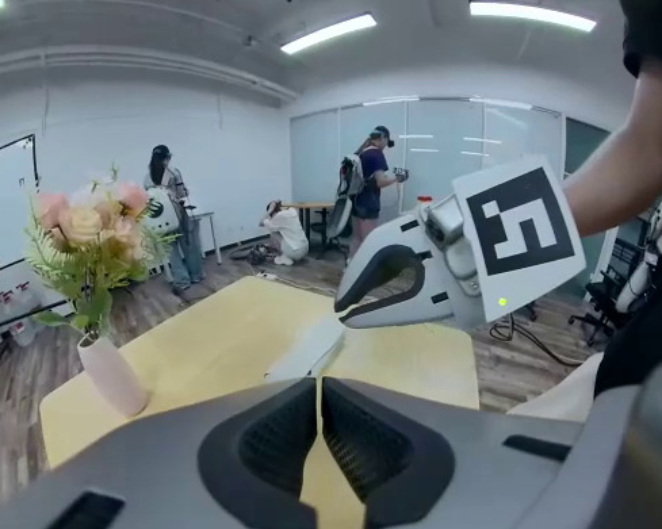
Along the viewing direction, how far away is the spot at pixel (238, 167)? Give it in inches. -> Maybe 122.4 inches.
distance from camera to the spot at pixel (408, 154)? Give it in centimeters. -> 287.0 centimeters, roughly.
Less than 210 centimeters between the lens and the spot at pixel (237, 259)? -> No
